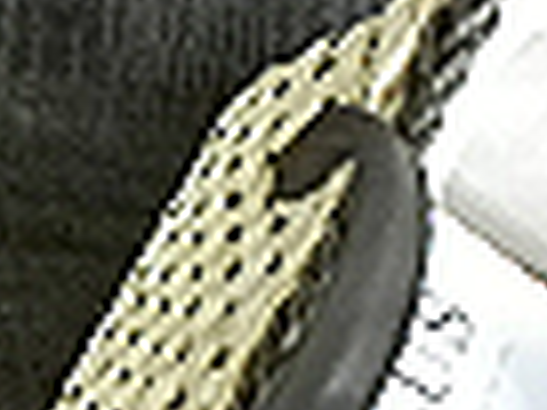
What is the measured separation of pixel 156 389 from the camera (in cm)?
21.6

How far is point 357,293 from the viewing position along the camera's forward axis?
118 millimetres

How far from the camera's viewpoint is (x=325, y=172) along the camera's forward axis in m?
0.20

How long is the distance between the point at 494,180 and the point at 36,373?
0.659ft

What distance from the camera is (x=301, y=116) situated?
249 millimetres

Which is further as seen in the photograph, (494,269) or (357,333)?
(494,269)

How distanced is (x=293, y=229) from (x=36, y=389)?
15.6 centimetres

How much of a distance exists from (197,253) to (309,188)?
0.219 ft

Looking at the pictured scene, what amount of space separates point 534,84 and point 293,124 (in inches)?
2.92

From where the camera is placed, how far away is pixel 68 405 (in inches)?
10.90

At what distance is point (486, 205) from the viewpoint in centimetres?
31.2

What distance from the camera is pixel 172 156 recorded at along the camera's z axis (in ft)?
1.09

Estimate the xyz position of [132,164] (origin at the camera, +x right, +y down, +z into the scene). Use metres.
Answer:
(-0.063, -0.018, 0.322)

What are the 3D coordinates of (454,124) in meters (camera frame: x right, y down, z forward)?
(0.042, -0.019, 0.184)

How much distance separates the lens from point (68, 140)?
0.31 metres

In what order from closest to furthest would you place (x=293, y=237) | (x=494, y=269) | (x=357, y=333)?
(x=357, y=333), (x=293, y=237), (x=494, y=269)

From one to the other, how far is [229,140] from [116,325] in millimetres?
89

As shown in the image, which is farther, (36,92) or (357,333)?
(36,92)

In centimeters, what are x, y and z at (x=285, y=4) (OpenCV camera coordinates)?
(0.4, -9.8, 37.0)

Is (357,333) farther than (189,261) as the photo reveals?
No

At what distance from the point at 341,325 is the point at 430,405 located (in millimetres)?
157

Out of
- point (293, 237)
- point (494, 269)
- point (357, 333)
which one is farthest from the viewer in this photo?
point (494, 269)

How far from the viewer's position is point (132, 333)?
266 millimetres
